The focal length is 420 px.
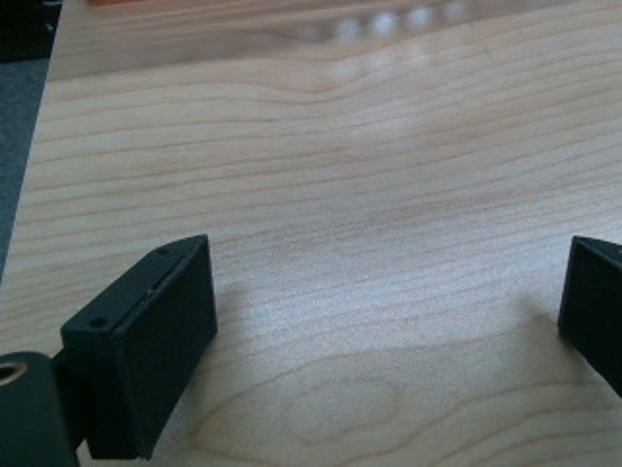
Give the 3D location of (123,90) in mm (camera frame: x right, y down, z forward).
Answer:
(-64, -49, 151)

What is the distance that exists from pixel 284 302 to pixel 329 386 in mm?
24

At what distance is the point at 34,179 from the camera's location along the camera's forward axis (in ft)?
0.444

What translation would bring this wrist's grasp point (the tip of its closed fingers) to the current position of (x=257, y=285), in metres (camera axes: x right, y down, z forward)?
(-0.034, 0.006, 0.000)

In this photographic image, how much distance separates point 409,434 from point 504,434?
2.1 cm

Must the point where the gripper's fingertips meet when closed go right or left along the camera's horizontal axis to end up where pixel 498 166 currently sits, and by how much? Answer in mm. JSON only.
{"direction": "right", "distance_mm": 37}

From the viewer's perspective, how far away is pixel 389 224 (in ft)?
0.385

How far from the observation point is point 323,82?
0.145 metres

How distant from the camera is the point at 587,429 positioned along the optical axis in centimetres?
8.8

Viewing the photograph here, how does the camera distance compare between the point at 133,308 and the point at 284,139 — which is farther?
the point at 284,139

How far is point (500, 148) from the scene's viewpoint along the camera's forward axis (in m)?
0.126

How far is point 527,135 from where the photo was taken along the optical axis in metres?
0.127

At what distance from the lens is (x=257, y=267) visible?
115mm

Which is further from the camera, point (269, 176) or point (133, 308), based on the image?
point (269, 176)

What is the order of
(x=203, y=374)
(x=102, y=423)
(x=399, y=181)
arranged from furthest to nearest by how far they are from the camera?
(x=399, y=181) → (x=203, y=374) → (x=102, y=423)

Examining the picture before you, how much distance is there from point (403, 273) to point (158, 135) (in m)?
0.089

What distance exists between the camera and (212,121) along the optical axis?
0.462 feet

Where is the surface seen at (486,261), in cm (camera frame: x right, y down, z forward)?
(4.7, 0.8, 10.9)

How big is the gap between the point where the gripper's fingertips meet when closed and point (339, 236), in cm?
1.5

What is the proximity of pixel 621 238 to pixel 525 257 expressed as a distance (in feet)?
0.093

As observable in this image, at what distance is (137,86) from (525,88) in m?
0.133

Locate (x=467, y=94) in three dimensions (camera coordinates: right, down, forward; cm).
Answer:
(5.3, -4.7, 13.8)

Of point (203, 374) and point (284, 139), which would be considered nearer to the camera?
point (203, 374)

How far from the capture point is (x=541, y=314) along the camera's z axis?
101 millimetres

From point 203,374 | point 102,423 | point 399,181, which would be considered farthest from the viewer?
point 399,181

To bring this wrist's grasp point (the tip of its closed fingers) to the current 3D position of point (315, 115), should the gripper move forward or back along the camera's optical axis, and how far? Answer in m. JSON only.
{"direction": "forward", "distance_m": 0.026}

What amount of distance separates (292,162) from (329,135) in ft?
0.050
